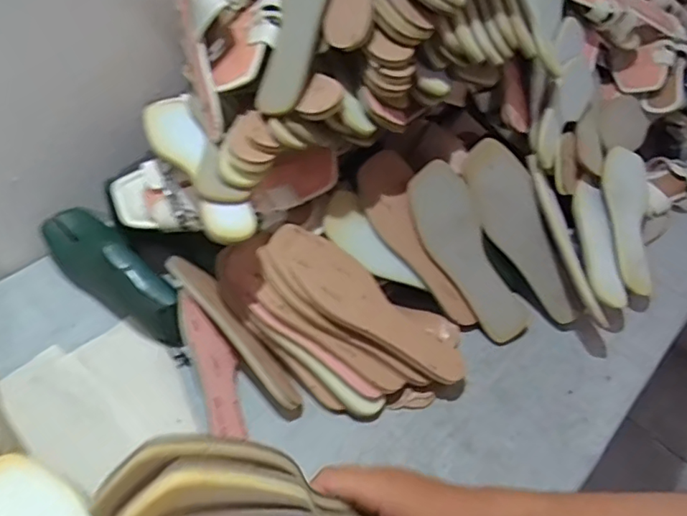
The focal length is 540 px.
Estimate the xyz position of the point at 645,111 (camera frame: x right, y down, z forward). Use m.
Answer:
(0.478, -0.233, 0.833)

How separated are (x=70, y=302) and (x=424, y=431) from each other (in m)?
0.48

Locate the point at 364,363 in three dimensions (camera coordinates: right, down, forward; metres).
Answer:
(0.024, 0.119, 0.618)

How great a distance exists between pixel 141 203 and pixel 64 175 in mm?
111

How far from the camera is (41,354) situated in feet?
2.14

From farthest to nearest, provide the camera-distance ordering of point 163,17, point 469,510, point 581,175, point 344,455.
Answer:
1. point 581,175
2. point 163,17
3. point 344,455
4. point 469,510

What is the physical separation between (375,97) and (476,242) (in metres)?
0.23

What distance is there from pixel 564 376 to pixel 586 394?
3.1cm

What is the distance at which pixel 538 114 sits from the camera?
701 mm

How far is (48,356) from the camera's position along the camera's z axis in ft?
2.13

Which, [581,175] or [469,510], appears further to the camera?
[581,175]

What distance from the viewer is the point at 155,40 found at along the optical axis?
0.68m

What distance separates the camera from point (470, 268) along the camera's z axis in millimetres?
680

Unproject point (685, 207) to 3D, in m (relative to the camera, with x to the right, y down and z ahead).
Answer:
(0.525, -0.078, 0.802)

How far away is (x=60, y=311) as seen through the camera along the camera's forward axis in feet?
2.37

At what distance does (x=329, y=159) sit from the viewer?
25.44 inches

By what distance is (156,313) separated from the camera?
63.5 centimetres

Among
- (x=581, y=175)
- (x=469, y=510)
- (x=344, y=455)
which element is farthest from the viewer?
(x=581, y=175)

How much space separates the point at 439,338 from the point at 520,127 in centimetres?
29.6

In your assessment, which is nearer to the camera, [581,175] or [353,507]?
[353,507]

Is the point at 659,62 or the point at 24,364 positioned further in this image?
the point at 659,62

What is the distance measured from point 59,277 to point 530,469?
64.3 centimetres

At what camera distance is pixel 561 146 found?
70.7 centimetres
